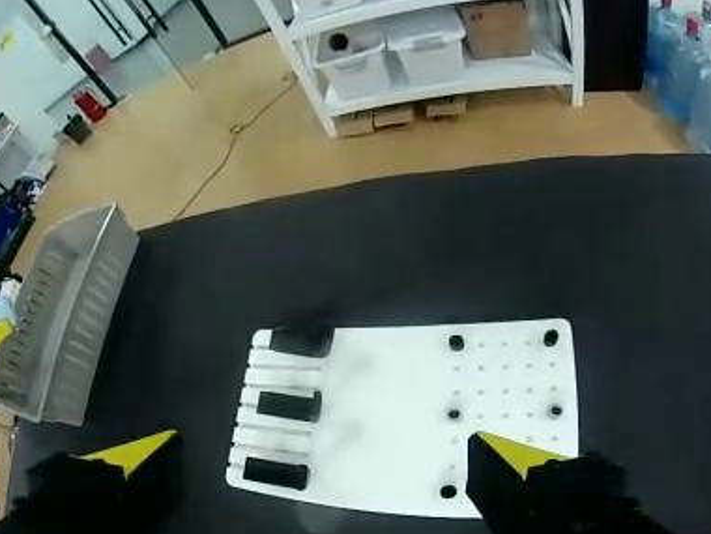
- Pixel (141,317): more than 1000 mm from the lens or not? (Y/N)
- N
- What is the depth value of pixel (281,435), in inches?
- 12.6 in
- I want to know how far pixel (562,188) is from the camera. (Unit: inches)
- 14.6 in
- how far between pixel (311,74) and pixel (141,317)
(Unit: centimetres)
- 139.8 cm
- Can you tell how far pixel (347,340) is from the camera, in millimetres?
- 351 mm
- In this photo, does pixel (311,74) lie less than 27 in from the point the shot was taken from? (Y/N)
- N
